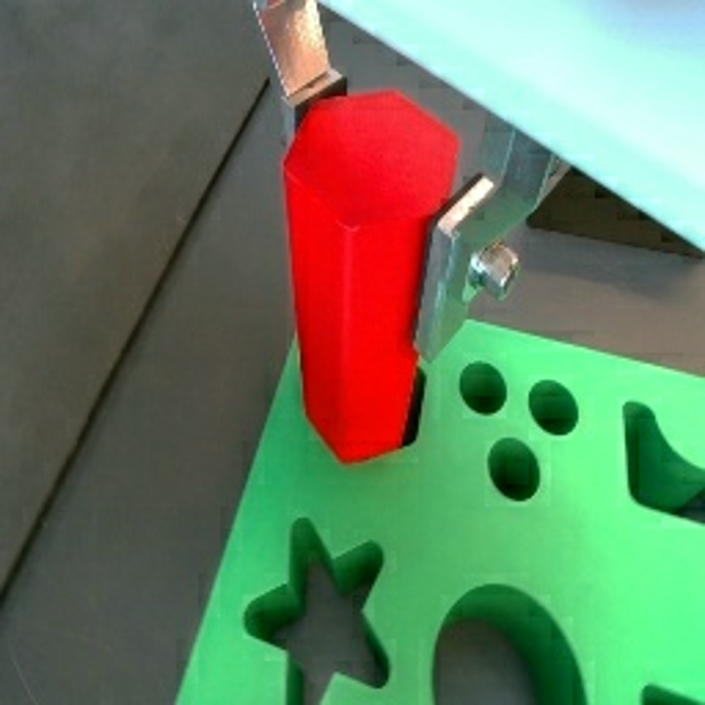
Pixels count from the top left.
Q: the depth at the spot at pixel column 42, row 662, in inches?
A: 7.9
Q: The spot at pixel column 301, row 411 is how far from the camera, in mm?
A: 197
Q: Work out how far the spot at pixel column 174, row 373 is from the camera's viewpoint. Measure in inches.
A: 10.6
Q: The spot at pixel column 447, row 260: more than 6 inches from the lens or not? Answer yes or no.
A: no
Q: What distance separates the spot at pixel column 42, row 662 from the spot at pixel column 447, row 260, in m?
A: 0.230
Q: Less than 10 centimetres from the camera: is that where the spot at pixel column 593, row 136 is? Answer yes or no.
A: yes
